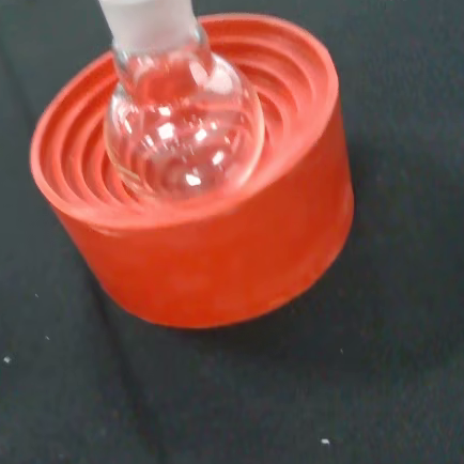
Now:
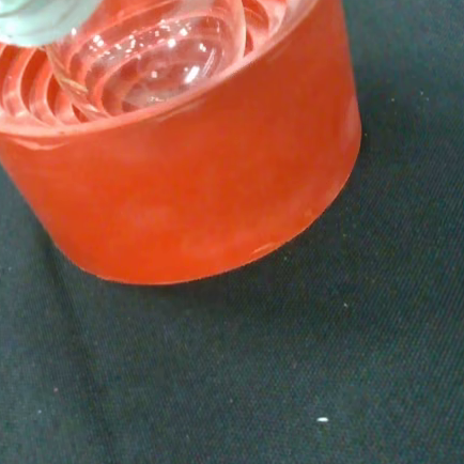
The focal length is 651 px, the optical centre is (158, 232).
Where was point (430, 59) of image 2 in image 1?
[409, 139]
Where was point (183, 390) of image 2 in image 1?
[217, 416]
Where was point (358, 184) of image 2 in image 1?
[351, 249]
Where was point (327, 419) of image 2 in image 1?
[328, 441]
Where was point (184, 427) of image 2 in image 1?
[219, 445]
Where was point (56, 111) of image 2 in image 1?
[107, 182]
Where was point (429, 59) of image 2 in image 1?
[408, 139]
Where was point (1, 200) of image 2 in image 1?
[52, 245]
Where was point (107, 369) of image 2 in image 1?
[155, 397]
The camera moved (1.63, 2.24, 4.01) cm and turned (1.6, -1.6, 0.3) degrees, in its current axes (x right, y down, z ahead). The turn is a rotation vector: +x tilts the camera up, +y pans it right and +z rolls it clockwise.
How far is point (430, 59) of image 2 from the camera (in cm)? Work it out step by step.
Match in image 1: (409, 139)
Lens distortion: small
With the camera's turn undone = (409, 139) rotated by (-1.6, 1.6, -0.3) degrees = (429, 155)
Parallax in y = 155 - 59 = 96 px
Pixels from centre = 155 - 232 = -77 px
Depth = (focal length * move down - pixels from centre * move ahead) / parallax = (651 * 2.24 - (-77) * 4.01) / 96 = (1458.24 - (-308.77)) / 96 = 1767.01 / 96 = 18.4 cm
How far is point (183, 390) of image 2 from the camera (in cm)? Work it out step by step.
Match in image 1: (217, 416)
Lens distortion: small
With the camera's turn undone = (217, 416) rotated by (-1.6, 1.6, -0.3) degrees = (237, 436)
Parallax in x = 237 - 183 = 54 px
Pixels from centre = 237 - 158 = 79 px
Depth = (focal length * move right - pixels from centre * move ahead) / parallax = (651 * 1.63 - 79 * 4.01) / 54 = (1061.13 - 316.79) / 54 = 744.34 / 54 = 13.8 cm
